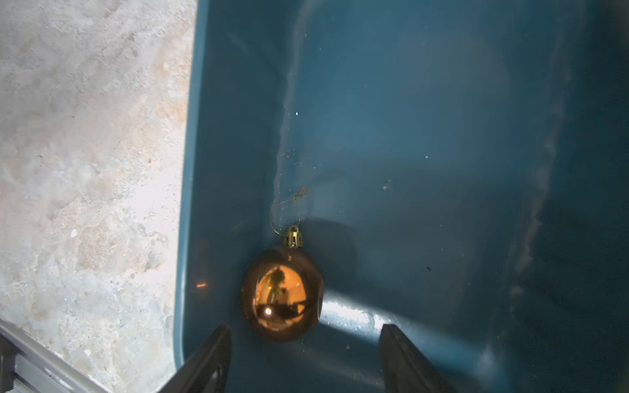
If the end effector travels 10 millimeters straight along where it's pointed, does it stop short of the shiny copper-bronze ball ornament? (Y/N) Y
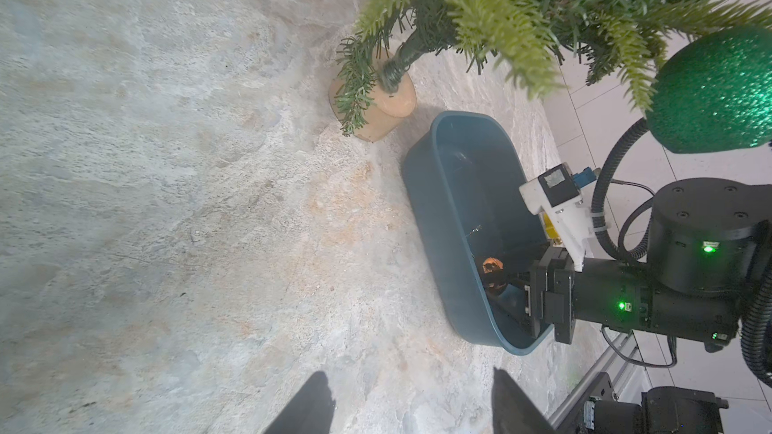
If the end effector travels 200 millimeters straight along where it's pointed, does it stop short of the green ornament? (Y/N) N
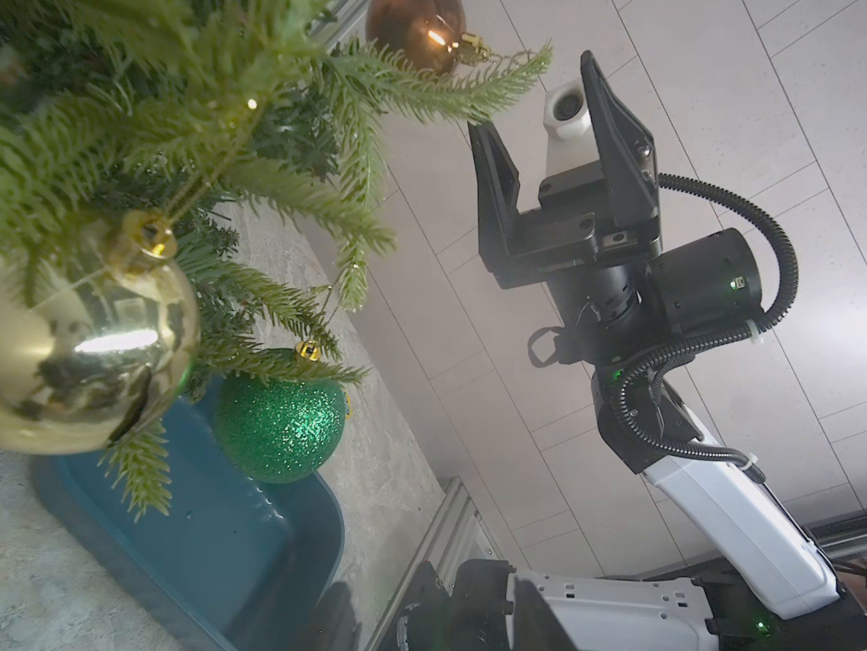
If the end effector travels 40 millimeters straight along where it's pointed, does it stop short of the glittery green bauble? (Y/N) Y
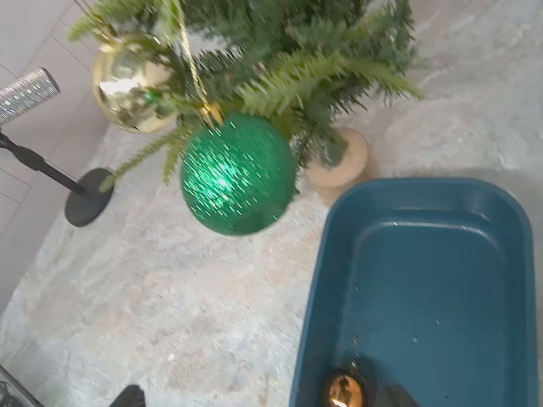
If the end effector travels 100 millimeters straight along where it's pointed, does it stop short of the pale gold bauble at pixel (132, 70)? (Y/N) Y
